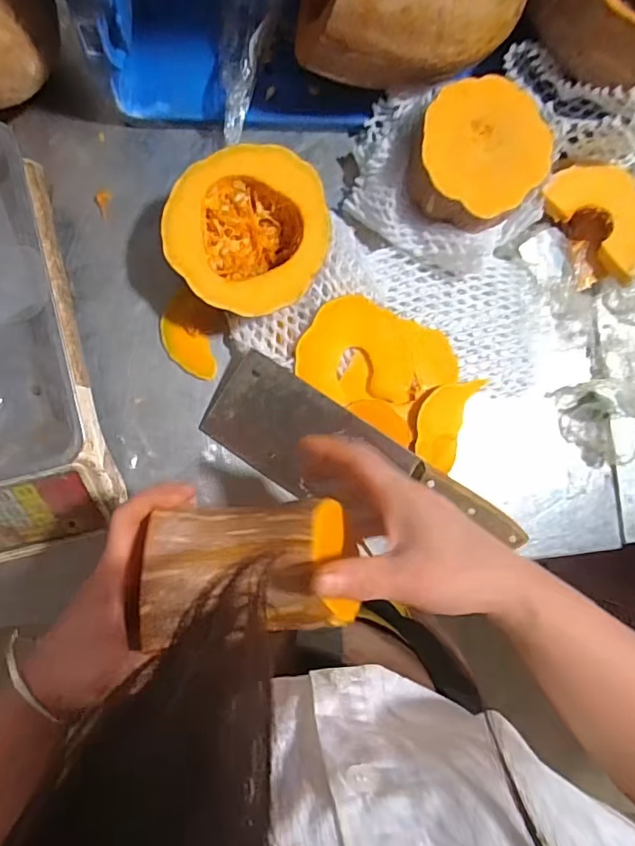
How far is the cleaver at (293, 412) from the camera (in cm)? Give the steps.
Opposite edges: (232, 357), (520, 548)
True span ≈ 30.9 cm
Span in the image = √((520 − 232)² + (548 − 357)²) = 346 px
Focal length ≈ 530 px
Distance = focal length × true span / span in the image = 530 × 30.9 / 346 = 47.3 cm
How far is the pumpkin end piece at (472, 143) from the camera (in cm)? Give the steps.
Opposite edges: (481, 77), (481, 229)
True span ≈ 13.3 cm
Span in the image = 229 − 77 = 152 px
Distance = focal length × true span / span in the image = 530 × 13.3 / 152 = 46.4 cm
